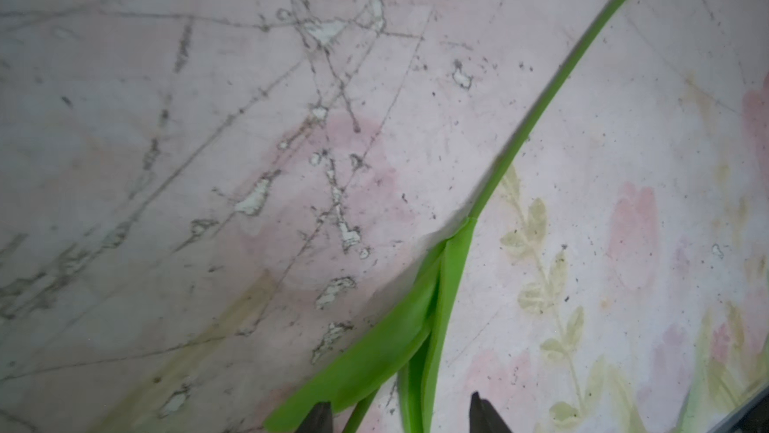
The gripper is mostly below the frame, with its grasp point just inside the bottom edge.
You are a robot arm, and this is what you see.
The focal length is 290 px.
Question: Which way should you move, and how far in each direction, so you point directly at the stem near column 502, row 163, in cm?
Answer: right 5.1, up 5.8

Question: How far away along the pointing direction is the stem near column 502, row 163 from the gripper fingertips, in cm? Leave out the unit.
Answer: 9.1

